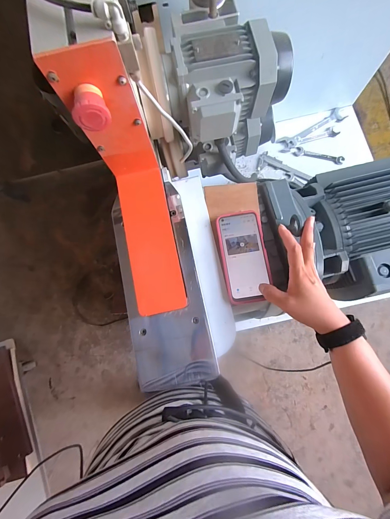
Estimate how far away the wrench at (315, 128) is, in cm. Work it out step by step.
Edge pixels: (284, 151), (348, 115)
Physical span across the view ≈ 23.8 cm
Apparent span = √((348 - 284)² + (151 - 115)²) = 73 px
Focal length ≈ 250 px
Depth = focal length × physical span / apparent span = 250 × 23.8 / 73 = 81.5 cm
